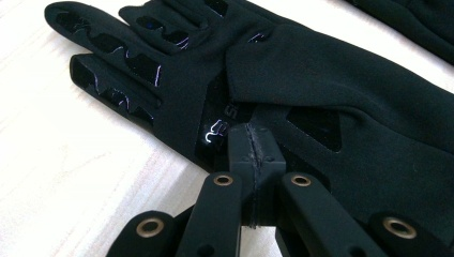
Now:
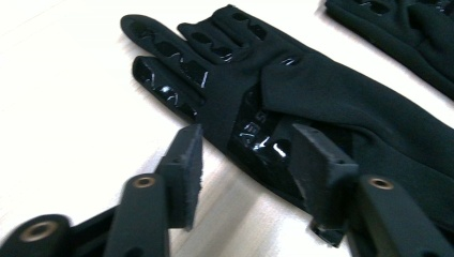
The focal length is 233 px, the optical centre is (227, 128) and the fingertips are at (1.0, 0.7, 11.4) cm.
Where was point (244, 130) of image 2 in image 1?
[211, 131]
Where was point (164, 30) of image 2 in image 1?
[102, 18]
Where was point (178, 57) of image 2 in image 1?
[122, 51]
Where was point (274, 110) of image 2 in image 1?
[244, 101]
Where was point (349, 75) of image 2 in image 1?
[330, 45]
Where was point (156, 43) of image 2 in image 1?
[93, 36]
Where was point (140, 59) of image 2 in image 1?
[77, 59]
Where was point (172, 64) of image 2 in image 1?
[117, 62]
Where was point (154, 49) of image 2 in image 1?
[91, 45]
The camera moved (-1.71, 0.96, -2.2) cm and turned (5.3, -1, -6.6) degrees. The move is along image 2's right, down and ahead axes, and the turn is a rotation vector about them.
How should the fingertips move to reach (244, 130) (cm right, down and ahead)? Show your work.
Match in image 1: (211, 131)
Lens distortion: small
Without the rotation = (211, 131) rotated by (-5.3, 1, 6.6) degrees = (214, 151)
Parallax in x = 214 − 244 = -30 px
Pixels from centre = 214 − 227 = -13 px
Depth = (focal length × move right − pixels from centre × move ahead) ÷ parallax = (233 × (-1.71) − (-13) × (-2.2)) ÷ (-30) = (-398.43 − 28.6) ÷ (-30) = -427.03 ÷ (-30) = 14.2 cm
Right of the camera = (x − centre x) × depth ÷ focal length = (244 − 227) × 14.2 ÷ 233 = 1.0 cm
Down from the camera = (y − centre y) × depth ÷ focal length = (130 − 128) × 14.2 ÷ 233 = 0.1 cm
Offset = (right, down, depth) − fingertips = (1.0, 0.1, 14.2) − (1.0, 0.7, 11.4) = (0.0, -0.6, 2.8) cm
Between the fingers? no
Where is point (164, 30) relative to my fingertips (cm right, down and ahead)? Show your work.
Match in image 1: (102, 18)
Lens distortion: small
Without the rotation = (102, 18) rotated by (-5.3, 1, 6.6) degrees = (124, 32)
Parallax in x = 124 − 164 = -40 px
Pixels from centre = 124 − 227 = -103 px
Depth = (focal length × move right − pixels from centre × move ahead) ÷ parallax = (233 × (-1.71) − (-103) × (-2.2)) ÷ (-40) = (-398.43 − 226.6) ÷ (-40) = -625.03 ÷ (-40) = 15.6 cm
Right of the camera = (x − centre x) × depth ÷ focal length = (164 − 227) × 15.6 ÷ 233 = -4.2 cm
Down from the camera = (y − centre y) × depth ÷ focal length = (30 − 128) × 15.6 ÷ 233 = -6.6 cm
Offset = (right, down, depth) − fingertips = (-4.2, -6.6, 15.6) − (1.0, 0.7, 11.4) = (-5.2, -7.3, 4.2) cm
Between the fingers? no
